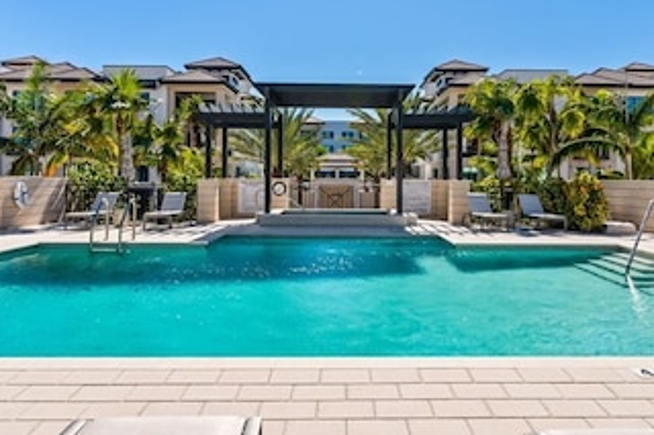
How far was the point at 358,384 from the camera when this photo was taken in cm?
427

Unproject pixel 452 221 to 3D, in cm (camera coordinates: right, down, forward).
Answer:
(401, 8, 1837)

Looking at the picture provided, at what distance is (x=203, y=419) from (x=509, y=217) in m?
15.4

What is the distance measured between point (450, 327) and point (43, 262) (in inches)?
332

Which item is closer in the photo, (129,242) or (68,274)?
(68,274)

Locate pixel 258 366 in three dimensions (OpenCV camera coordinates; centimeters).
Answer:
(-53, 115, 468)

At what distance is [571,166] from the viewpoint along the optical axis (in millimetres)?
31535

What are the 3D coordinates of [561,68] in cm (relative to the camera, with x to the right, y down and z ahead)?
(1831, -1172, 4392)

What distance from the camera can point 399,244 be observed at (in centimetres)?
1425

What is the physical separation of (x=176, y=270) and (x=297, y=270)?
7.29ft

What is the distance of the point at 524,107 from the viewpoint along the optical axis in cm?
1800

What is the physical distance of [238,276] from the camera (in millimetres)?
10329

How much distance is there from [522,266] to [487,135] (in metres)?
10.1

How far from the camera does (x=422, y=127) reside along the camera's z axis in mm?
20882

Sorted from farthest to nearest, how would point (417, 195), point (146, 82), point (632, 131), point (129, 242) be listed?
point (146, 82), point (417, 195), point (632, 131), point (129, 242)

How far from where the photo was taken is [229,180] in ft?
64.7

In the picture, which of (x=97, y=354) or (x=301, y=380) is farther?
(x=97, y=354)

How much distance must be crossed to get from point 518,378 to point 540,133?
16.2 meters

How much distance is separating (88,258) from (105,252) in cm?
50

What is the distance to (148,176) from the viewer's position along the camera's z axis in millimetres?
33295

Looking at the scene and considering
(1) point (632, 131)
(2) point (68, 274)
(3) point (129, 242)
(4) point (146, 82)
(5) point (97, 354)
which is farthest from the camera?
(4) point (146, 82)

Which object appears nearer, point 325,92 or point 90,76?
point 325,92

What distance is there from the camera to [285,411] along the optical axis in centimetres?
380
